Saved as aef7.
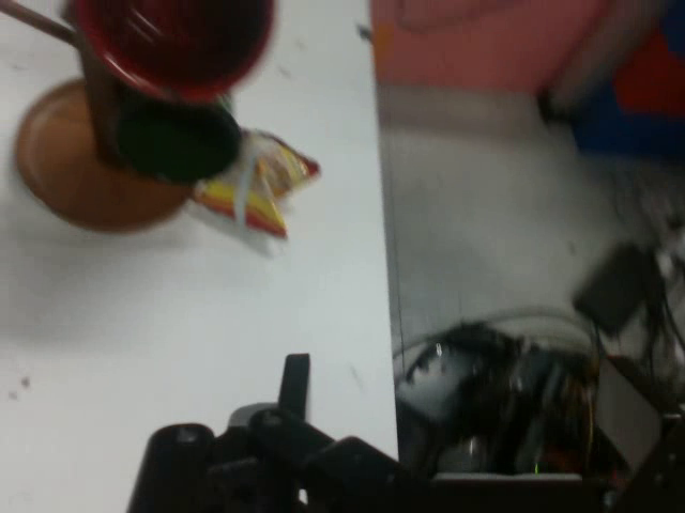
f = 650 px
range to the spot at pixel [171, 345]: 0.49 m.
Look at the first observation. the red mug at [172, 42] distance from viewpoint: 0.41 m.
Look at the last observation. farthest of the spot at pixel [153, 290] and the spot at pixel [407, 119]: The spot at pixel [407, 119].
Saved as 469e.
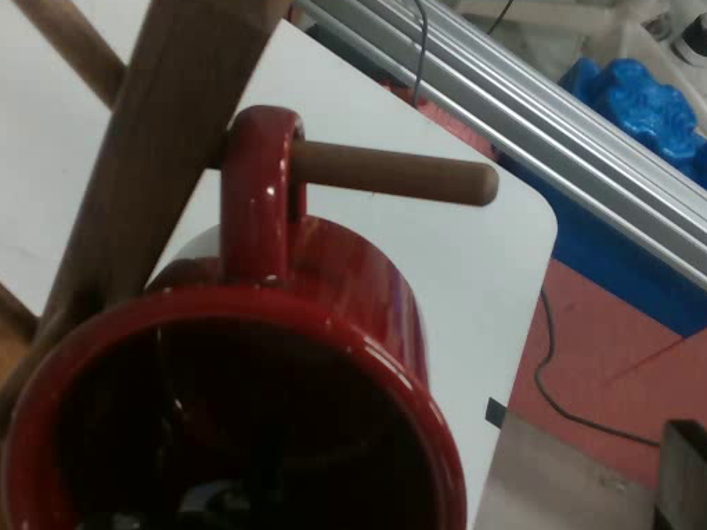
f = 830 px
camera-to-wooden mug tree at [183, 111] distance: 0.18 m.
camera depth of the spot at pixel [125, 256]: 0.22 m.
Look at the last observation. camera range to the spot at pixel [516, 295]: 0.61 m.
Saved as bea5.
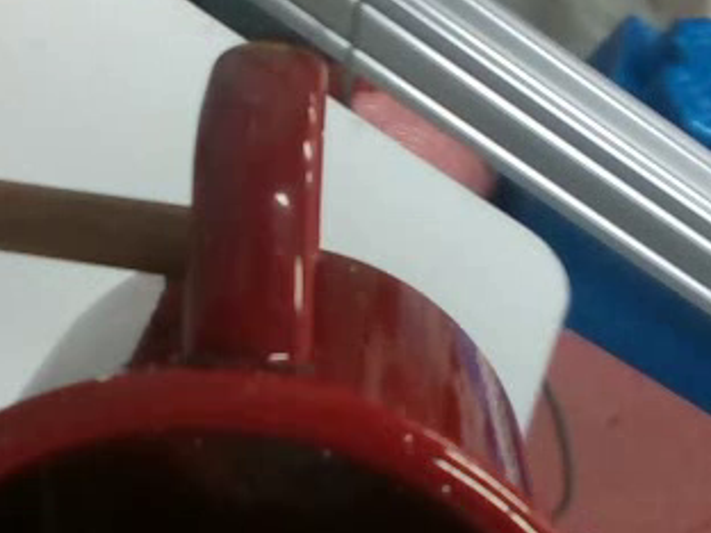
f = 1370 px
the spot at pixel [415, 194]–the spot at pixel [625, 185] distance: 0.24 m.
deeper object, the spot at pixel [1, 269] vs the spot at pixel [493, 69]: The spot at pixel [493, 69].
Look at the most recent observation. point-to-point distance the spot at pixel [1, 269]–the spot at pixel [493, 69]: 0.39 m.
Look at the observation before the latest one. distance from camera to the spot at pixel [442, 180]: 0.18 m.
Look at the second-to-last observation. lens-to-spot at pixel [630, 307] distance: 1.06 m.
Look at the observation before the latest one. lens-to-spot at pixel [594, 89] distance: 0.95 m.
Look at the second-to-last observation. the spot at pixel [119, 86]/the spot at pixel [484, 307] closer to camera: The spot at pixel [119, 86].
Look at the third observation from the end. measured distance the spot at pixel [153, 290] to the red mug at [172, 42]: 0.20 m.
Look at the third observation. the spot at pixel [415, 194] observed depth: 0.65 m.
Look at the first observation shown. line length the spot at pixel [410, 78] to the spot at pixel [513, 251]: 0.44 m.
